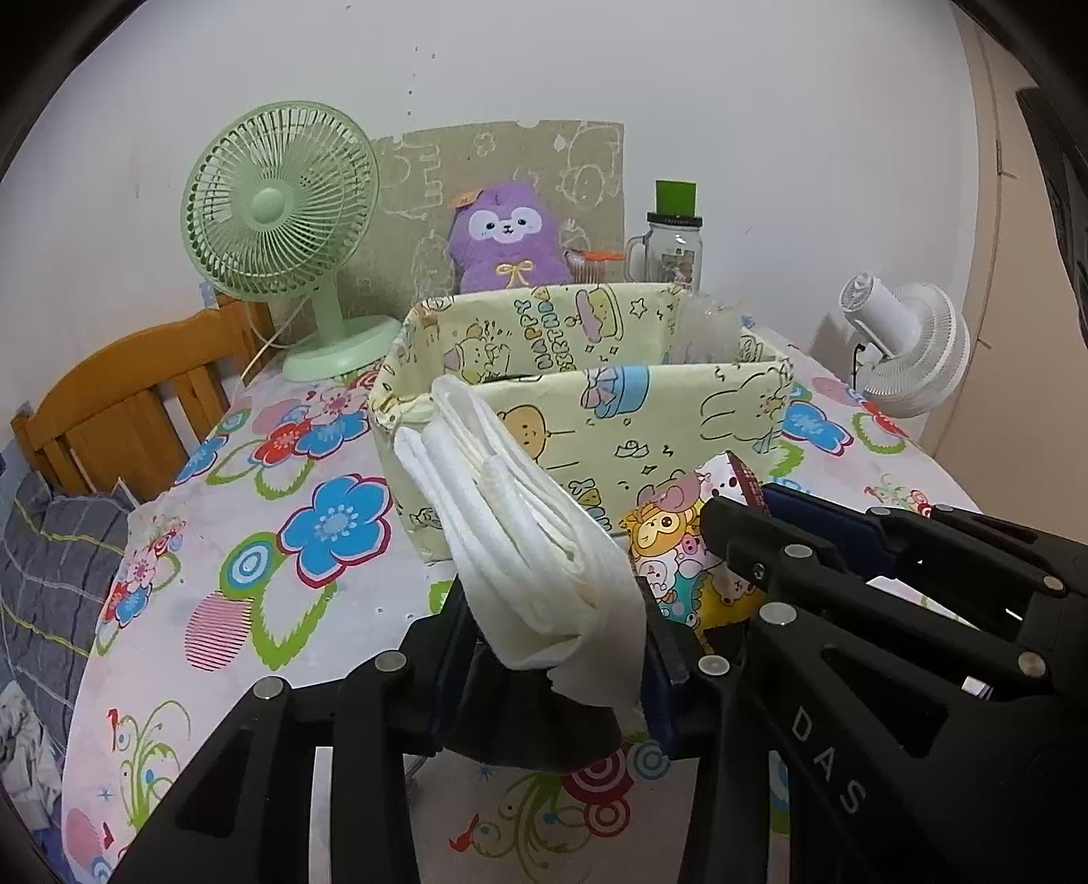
### If a robot told to pick up whichever of the green desk fan or the purple plush is on the left grabbed the wrong one, which did it grab?
the purple plush

### If the photo were rotated 180 degrees, which side of the green desk fan would the purple plush be on, right or left?
left

